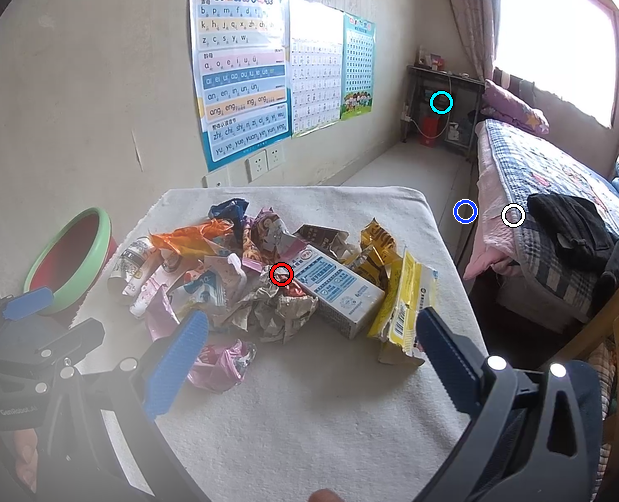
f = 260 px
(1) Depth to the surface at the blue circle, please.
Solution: 1.170 m.
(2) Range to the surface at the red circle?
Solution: 0.243 m.
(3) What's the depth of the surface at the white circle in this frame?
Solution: 0.358 m.
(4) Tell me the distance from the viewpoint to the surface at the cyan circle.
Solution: 1.809 m.
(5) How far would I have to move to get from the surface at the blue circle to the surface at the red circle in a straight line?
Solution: 1.286 m.
